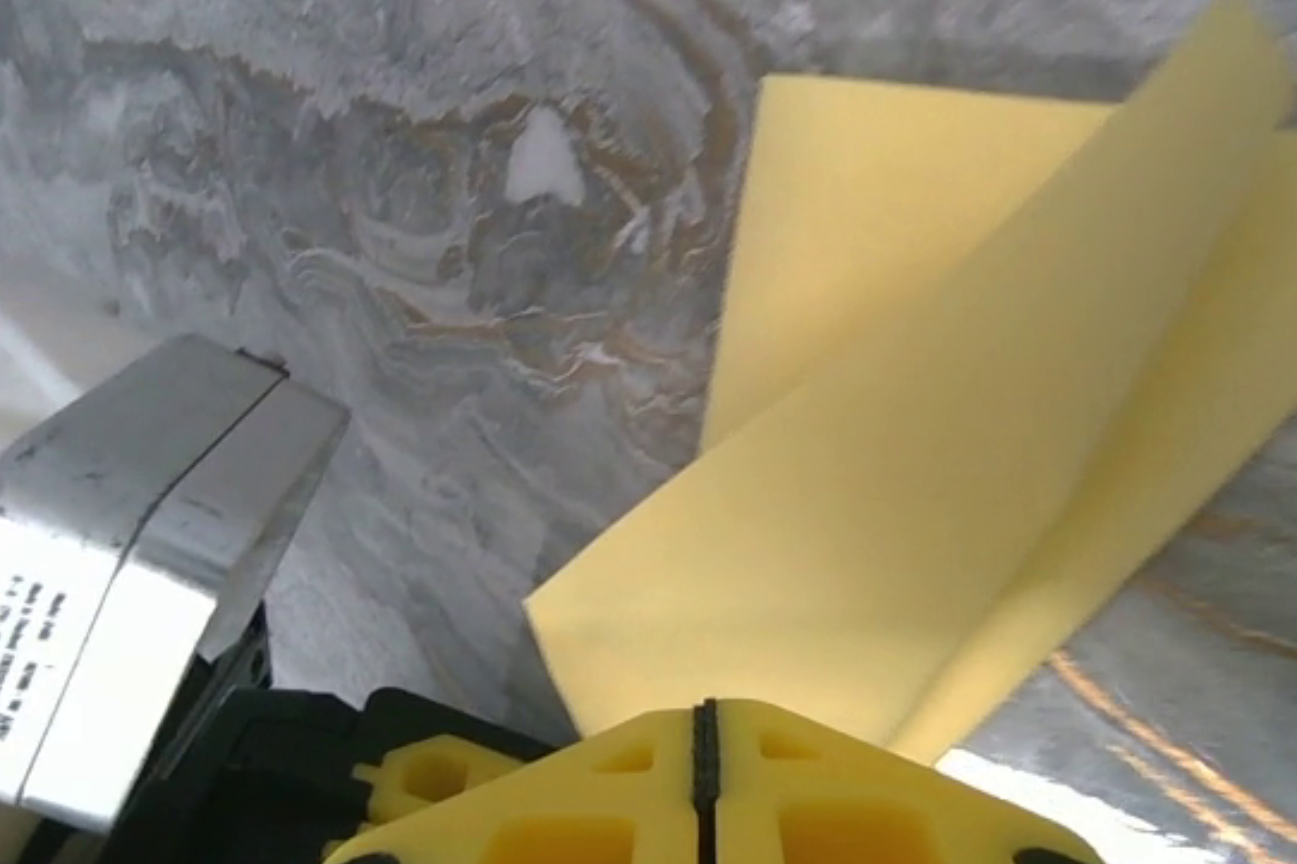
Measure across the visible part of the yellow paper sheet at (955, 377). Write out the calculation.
Physical span ≈ 7.4 cm
Edge pixels: (750, 176), (1140, 558)
Span in the image = √((1140 - 750)² + (558 - 176)²) = 546 px
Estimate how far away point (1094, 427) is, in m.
0.11
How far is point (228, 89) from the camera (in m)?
0.25
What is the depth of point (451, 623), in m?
0.20
